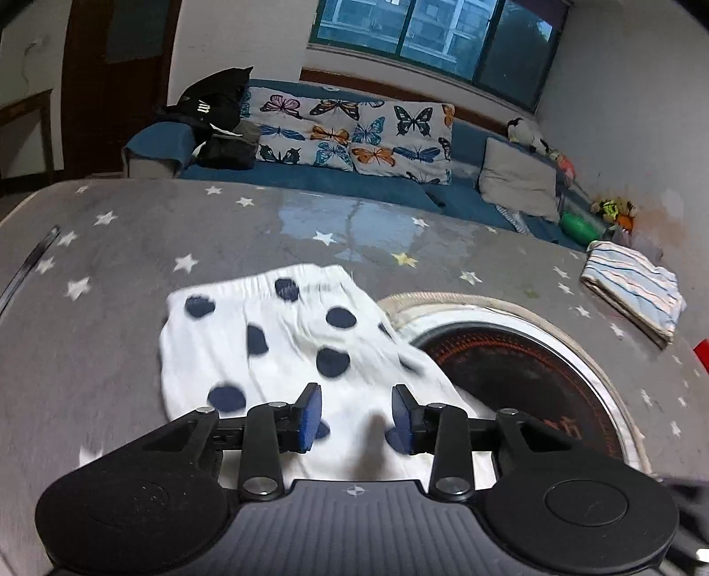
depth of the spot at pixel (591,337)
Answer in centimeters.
Approx. 33.2 centimeters.
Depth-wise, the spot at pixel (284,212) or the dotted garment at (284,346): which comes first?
The dotted garment at (284,346).
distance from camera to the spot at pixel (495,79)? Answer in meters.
Approx. 2.151 meters.
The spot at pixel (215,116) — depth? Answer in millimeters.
Approx. 1146 millimeters.
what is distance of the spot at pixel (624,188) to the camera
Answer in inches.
Approx. 61.8 inches.
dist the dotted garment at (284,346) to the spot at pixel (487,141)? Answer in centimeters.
Approx. 208.0 centimeters.
